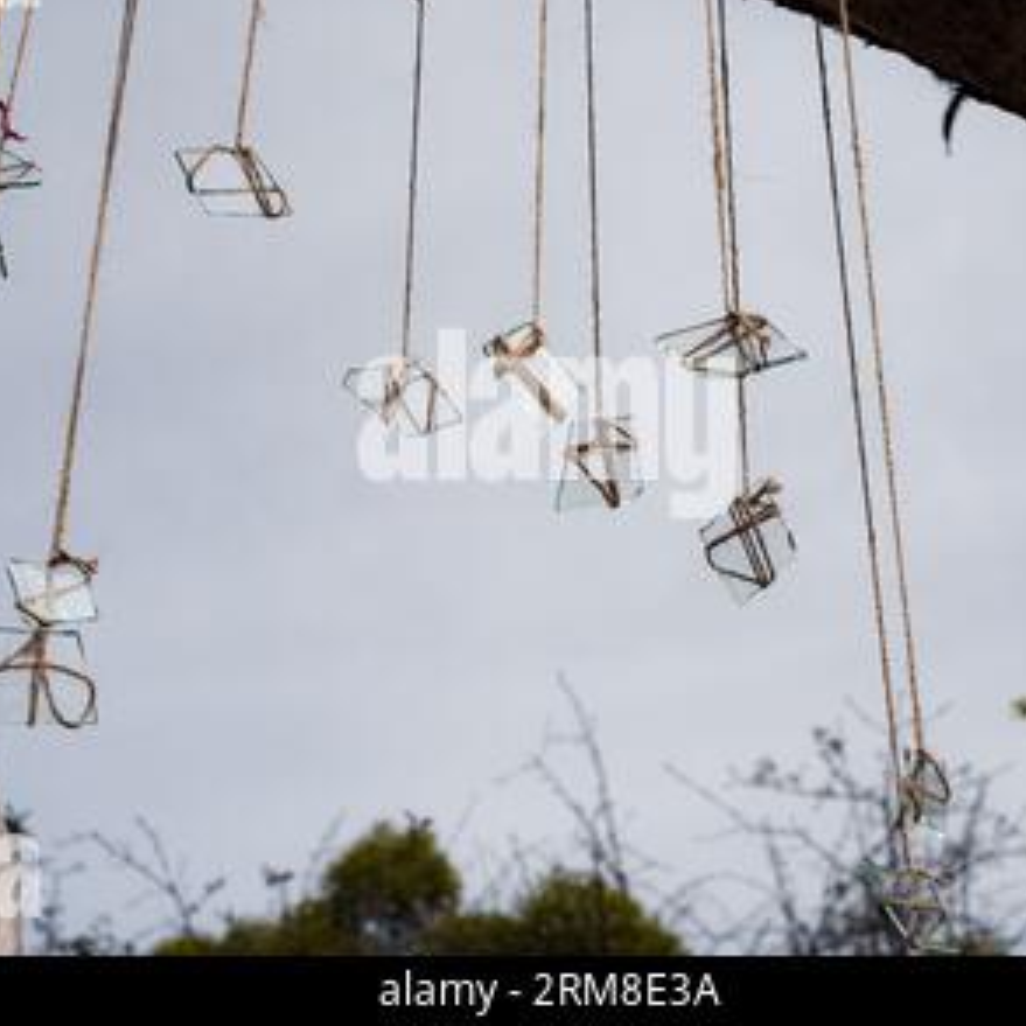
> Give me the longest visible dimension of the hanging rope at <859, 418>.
65 cm
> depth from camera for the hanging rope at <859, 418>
247 cm
